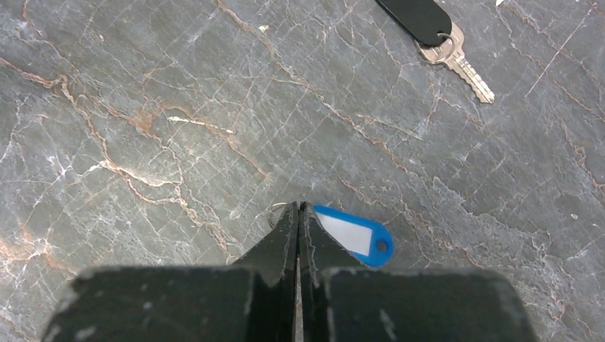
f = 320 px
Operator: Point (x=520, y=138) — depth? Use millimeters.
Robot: 166 millimeters.
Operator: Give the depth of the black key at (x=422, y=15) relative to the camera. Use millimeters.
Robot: 166 millimeters.
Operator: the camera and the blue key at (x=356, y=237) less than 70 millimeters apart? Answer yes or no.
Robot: No.
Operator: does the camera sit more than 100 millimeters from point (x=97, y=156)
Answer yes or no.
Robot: Yes.
